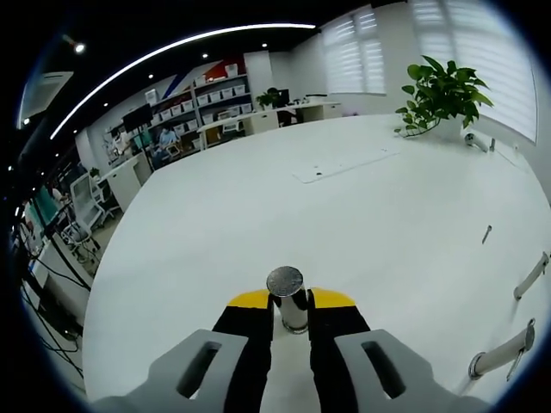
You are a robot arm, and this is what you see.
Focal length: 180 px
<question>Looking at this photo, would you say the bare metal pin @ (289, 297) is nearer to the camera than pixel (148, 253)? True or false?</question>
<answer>True.</answer>
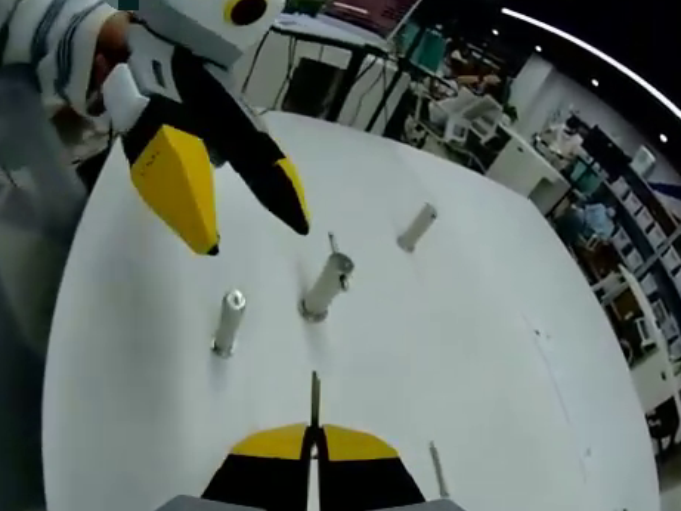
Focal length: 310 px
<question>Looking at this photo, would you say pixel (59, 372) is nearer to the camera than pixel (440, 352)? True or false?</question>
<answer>True.</answer>
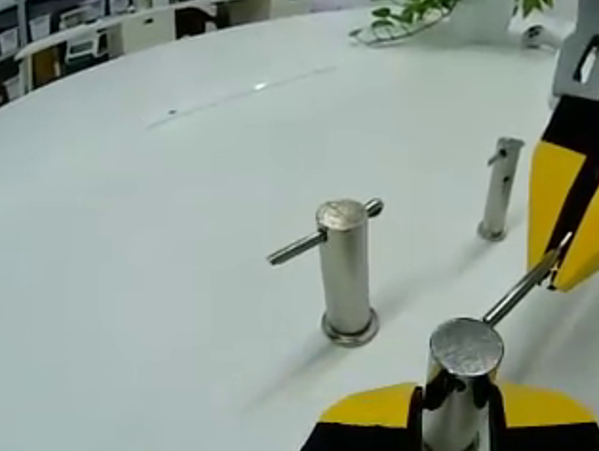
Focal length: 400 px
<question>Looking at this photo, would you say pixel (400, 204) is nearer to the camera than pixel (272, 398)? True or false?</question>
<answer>False.</answer>
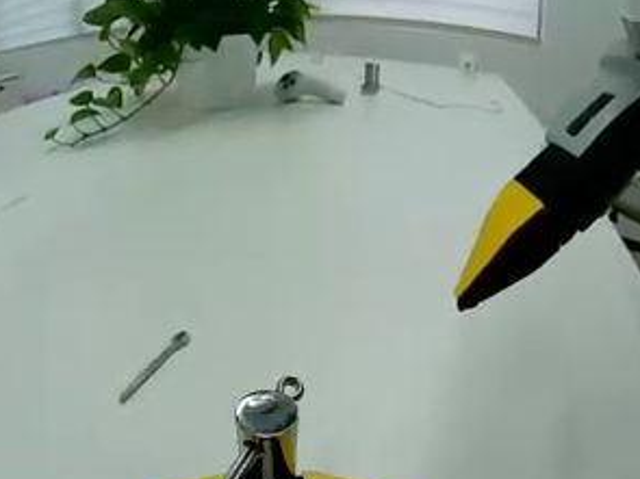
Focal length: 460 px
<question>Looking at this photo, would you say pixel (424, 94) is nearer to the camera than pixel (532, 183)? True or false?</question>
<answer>False.</answer>
